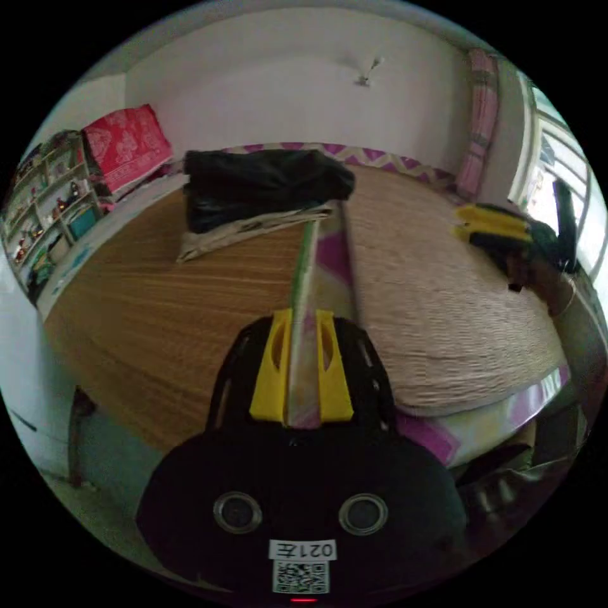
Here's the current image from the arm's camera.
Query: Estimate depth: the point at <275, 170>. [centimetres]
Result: Roughly 37.0 centimetres from the viewpoint.
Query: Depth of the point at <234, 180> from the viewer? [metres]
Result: It's roughly 0.338 metres from the lens.
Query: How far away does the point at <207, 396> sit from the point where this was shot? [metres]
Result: 0.199 metres or so.
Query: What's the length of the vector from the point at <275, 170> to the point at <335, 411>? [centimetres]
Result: Looks like 50.5 centimetres.
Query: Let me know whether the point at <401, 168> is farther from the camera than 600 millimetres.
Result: Yes.
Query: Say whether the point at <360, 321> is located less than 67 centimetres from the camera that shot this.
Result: Yes.
